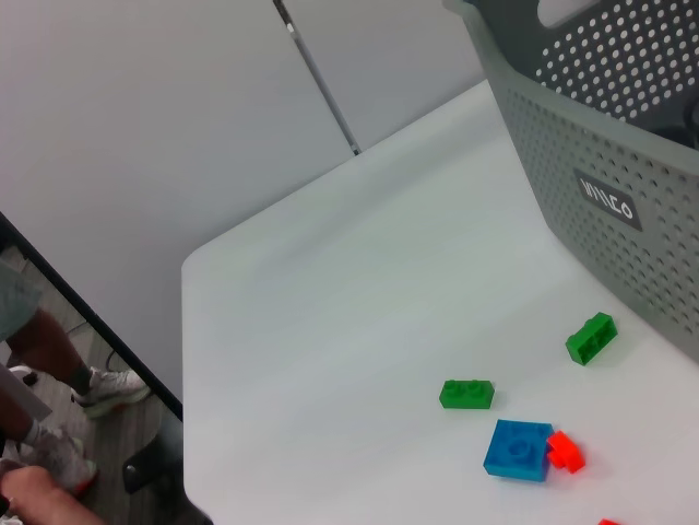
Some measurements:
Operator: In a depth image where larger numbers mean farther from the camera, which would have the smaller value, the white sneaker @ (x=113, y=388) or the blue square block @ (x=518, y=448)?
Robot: the blue square block
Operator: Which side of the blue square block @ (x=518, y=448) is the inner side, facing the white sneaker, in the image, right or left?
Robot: left
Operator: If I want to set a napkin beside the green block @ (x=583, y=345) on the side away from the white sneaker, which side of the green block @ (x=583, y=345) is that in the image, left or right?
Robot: right
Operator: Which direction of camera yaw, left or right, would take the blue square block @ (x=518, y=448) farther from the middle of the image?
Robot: left
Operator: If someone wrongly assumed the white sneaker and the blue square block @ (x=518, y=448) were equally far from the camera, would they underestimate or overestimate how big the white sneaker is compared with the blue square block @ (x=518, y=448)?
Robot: underestimate
